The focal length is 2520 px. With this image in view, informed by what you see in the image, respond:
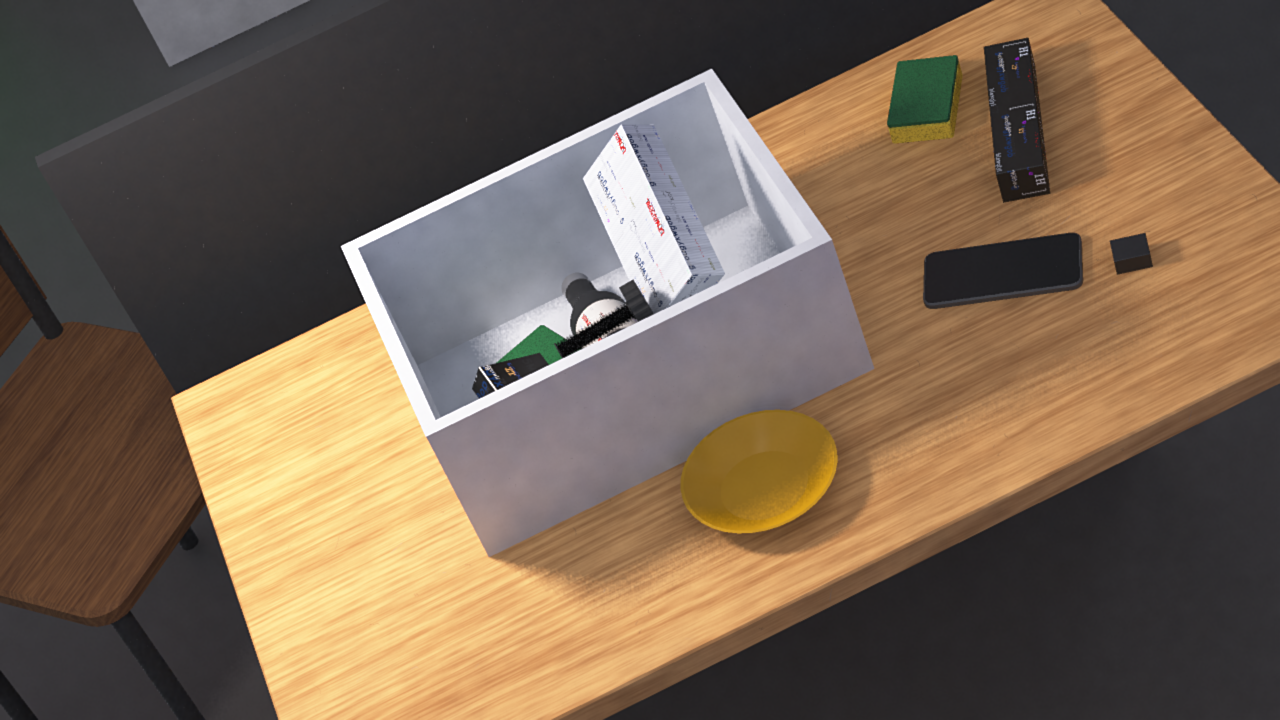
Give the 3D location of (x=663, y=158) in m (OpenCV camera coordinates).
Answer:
(0.022, -0.190, 2.375)

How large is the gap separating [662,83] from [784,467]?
61.6 cm

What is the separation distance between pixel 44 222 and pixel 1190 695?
2300 millimetres

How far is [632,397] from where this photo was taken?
2274 millimetres

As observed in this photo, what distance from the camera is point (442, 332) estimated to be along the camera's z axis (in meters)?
2.53

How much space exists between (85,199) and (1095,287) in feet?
3.37

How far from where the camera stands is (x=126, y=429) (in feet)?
10.75

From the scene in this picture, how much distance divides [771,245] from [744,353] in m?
0.25

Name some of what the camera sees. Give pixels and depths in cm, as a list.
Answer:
- phone [1003,270]: 238.5 cm
- block [1131,253]: 233.8 cm

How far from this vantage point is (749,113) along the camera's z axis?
2.82 meters

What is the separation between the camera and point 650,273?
234.9 centimetres

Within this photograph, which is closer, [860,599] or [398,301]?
[398,301]

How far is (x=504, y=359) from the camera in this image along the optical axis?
246.1cm

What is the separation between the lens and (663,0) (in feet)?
8.82

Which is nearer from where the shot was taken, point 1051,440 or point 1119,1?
point 1051,440

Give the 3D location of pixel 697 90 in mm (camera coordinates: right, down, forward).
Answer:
(56, -262, 2455)

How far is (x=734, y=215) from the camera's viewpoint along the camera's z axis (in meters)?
2.56

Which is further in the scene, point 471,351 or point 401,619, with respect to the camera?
point 471,351
